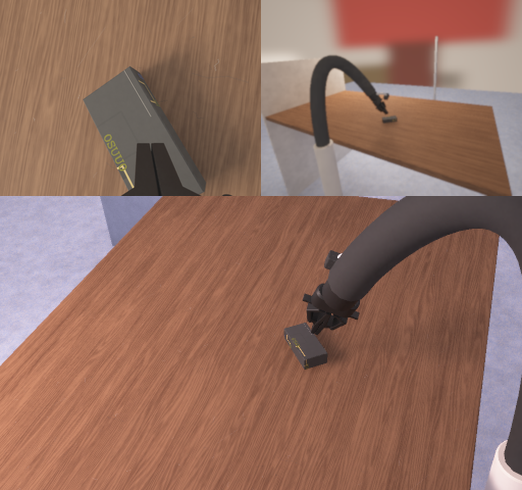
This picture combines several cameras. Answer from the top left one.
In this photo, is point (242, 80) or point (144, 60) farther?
point (144, 60)

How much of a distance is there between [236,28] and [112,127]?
0.379 ft

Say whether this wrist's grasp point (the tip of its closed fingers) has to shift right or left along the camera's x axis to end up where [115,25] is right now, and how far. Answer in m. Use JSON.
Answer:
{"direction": "left", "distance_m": 0.023}

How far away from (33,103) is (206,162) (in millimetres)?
165

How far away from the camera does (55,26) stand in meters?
0.224

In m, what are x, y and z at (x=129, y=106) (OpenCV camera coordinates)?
(-0.001, 0.006, 0.162)

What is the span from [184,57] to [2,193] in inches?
8.46

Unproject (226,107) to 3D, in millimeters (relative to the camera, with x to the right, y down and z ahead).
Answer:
(68, 7, 163)

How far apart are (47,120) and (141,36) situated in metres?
0.117

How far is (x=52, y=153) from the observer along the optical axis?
0.210 meters

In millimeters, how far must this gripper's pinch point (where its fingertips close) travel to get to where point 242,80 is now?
94

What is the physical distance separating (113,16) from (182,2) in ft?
0.200

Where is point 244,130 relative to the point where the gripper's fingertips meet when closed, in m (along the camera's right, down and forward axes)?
(0.069, -0.011, 0.041)

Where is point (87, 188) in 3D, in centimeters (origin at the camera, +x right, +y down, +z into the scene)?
(-3.7, 7.7, 19.4)

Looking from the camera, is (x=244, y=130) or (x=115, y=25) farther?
(x=115, y=25)

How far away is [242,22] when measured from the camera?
16.5 centimetres

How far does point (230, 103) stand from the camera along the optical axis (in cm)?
16.2

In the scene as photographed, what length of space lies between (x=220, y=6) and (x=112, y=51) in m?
0.092

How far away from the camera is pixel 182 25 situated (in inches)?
7.10

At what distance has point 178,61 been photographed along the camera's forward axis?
178 mm

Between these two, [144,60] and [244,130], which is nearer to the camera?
[244,130]

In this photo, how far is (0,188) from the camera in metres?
0.227

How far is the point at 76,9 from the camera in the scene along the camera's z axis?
21.7 cm

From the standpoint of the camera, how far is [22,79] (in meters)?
0.232
